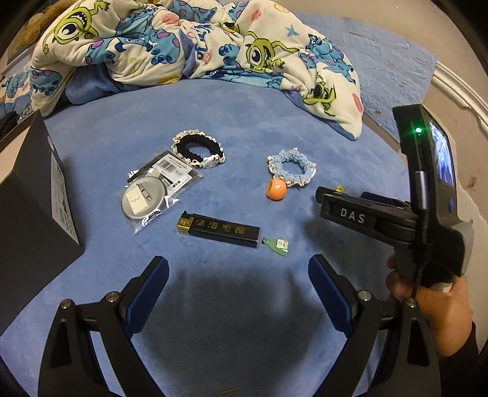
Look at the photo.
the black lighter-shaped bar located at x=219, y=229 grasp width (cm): 2.0
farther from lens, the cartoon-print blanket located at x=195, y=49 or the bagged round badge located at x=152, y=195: cartoon-print blanket
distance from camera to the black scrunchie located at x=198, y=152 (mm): 250
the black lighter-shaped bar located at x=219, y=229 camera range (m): 0.170
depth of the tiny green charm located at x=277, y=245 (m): 0.169
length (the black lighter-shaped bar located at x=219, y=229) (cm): 7.9
